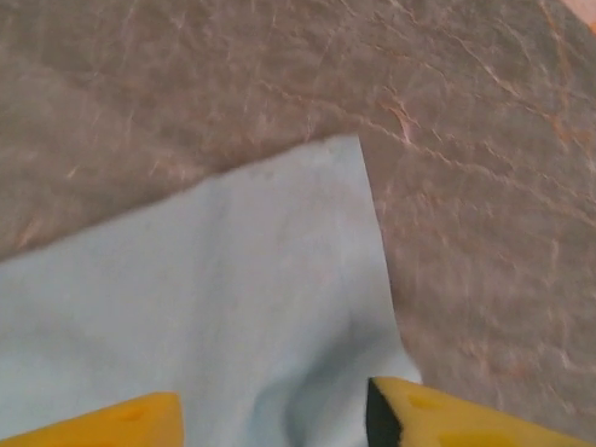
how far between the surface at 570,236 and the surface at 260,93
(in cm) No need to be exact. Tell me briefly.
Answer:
It comes to 17 centimetres.
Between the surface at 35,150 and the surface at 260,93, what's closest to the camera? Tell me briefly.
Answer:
The nearer one is the surface at 35,150.
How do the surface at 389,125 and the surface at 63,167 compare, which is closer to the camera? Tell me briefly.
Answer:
The surface at 63,167, it seems.
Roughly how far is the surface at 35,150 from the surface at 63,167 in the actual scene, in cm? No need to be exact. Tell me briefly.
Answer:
The distance is about 1 centimetre.
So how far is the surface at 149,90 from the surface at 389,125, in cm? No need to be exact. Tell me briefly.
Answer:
That's roughly 10 centimetres.
